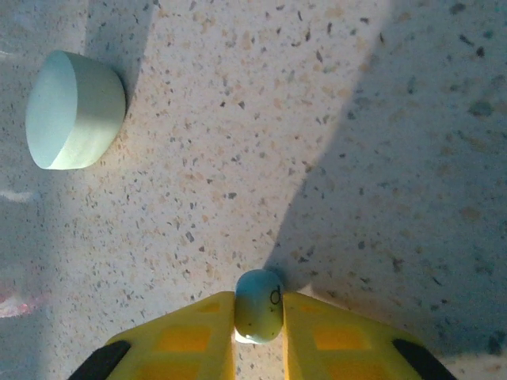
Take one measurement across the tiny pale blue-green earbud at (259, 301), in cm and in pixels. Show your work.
Actual size: about 2.1 cm
Edges: (259, 269), (259, 343)
Size in the image = 343 - 269 = 74 px
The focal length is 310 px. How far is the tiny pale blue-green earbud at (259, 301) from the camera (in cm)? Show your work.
Depth = focal length * actual size / size in the image = 310 * 2.1 / 74 = 8.8 cm
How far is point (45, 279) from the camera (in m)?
0.215
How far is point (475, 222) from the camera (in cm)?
6.9
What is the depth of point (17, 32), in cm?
21.1
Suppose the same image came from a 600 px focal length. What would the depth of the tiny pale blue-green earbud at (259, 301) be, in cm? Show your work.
Depth = focal length * actual size / size in the image = 600 * 2.1 / 74 = 17.0 cm
